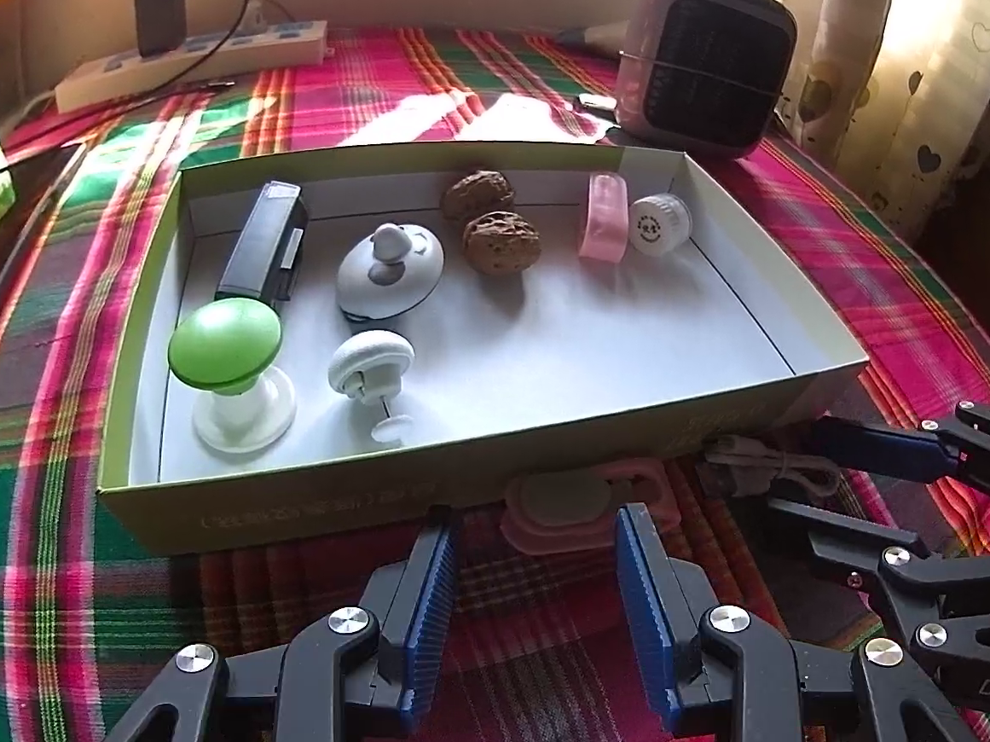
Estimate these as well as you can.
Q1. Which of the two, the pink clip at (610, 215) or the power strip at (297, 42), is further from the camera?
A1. The power strip

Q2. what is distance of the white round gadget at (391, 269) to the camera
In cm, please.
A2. 16.6 centimetres

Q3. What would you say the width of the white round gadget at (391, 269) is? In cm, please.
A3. 4.1 centimetres

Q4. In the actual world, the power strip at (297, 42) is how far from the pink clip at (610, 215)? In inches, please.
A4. 12.5 inches

